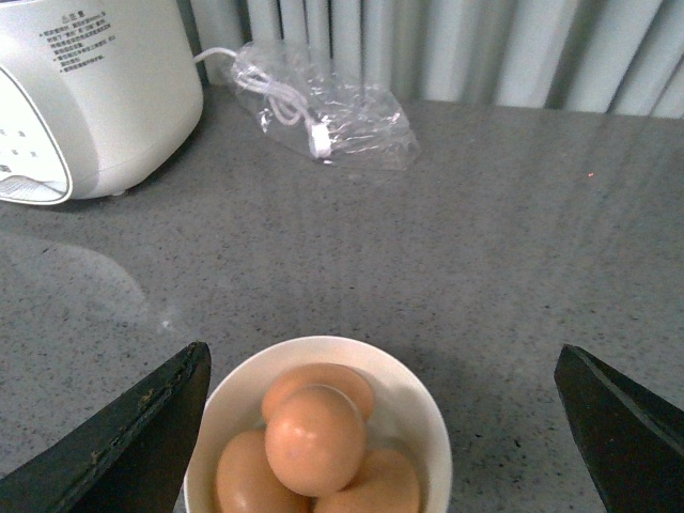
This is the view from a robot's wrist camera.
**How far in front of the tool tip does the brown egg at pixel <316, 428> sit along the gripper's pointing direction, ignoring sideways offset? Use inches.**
1.4 in

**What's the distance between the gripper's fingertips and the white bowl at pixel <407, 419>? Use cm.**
13.4 cm

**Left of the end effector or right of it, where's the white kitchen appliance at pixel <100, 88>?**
left

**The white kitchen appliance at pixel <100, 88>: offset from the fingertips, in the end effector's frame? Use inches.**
left by 7.5 in, up by 1.0 in, forward by 10.3 in

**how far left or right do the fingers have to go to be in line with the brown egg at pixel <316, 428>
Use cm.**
left by 1.8 cm

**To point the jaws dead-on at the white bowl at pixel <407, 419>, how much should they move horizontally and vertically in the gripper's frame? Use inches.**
right by 1.0 in, down by 4.3 in

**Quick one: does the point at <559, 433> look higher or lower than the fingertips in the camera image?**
lower

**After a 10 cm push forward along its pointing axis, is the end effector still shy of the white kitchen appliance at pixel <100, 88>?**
yes

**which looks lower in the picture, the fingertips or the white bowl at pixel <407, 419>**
the white bowl at pixel <407, 419>

